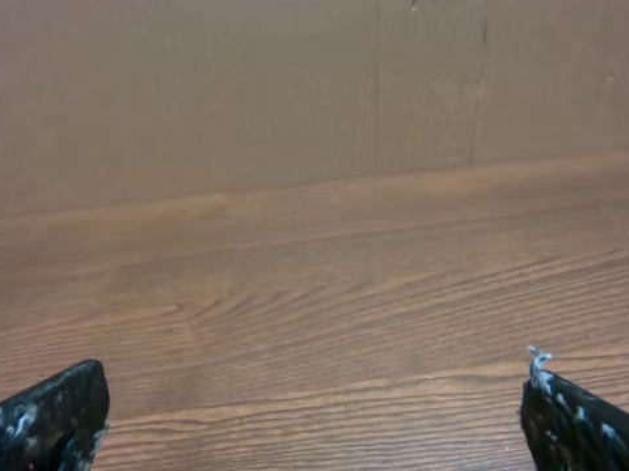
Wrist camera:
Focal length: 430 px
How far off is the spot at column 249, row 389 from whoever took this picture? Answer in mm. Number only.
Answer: 307
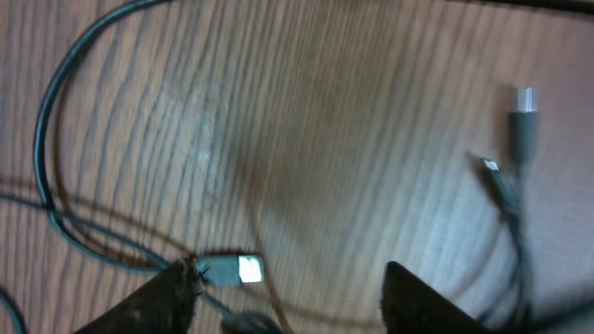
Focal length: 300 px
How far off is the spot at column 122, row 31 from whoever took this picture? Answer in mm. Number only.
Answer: 152
